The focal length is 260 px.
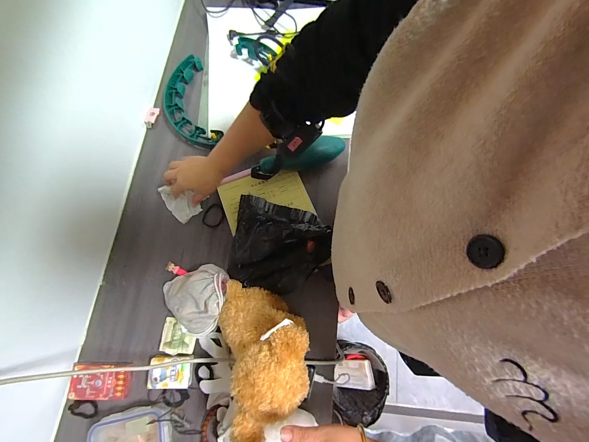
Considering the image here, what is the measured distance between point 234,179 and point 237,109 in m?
0.34

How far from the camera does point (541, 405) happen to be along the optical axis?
0.16 meters

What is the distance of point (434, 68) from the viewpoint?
158mm

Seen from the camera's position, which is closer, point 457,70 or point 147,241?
point 457,70

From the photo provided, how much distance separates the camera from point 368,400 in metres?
1.01

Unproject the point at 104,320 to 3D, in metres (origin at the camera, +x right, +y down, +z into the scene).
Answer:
(-0.399, 0.209, 0.541)

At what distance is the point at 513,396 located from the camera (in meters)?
0.17

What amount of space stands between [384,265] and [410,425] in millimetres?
1180

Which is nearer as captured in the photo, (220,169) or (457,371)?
(457,371)

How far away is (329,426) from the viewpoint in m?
0.30

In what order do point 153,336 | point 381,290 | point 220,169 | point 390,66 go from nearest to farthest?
point 390,66
point 381,290
point 220,169
point 153,336

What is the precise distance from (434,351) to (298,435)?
192mm

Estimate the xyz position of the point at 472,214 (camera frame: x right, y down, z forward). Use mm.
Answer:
(108, -4, 156)

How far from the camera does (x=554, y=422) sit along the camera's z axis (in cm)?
15.7

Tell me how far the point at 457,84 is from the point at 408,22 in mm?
51

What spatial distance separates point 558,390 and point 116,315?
67.0 centimetres

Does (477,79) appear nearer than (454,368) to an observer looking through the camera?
Yes

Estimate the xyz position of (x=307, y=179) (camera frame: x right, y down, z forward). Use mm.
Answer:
(33, -100, 621)

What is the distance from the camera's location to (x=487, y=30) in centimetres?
13.5

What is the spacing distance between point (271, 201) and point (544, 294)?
0.50 m

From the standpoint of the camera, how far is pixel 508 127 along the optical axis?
12.8 cm

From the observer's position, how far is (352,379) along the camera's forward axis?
1.11 metres

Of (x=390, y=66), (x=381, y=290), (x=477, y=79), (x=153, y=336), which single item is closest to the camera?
(x=477, y=79)
